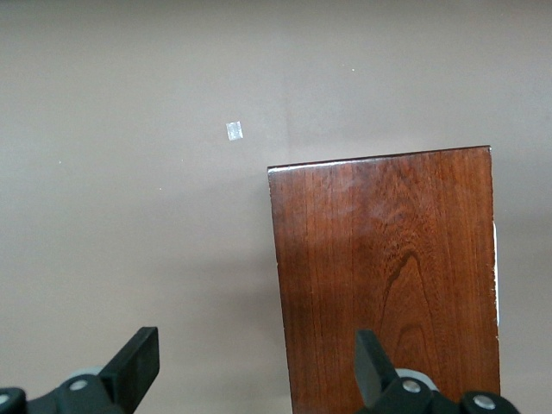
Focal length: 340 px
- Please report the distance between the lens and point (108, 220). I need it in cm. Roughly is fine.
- 60 centimetres
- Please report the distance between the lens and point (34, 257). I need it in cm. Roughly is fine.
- 61 centimetres
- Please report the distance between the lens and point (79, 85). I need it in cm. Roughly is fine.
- 58 centimetres
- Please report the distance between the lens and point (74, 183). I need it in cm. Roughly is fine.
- 59 centimetres
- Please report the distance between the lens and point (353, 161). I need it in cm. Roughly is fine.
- 38 centimetres
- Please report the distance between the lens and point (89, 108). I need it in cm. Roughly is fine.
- 58 centimetres
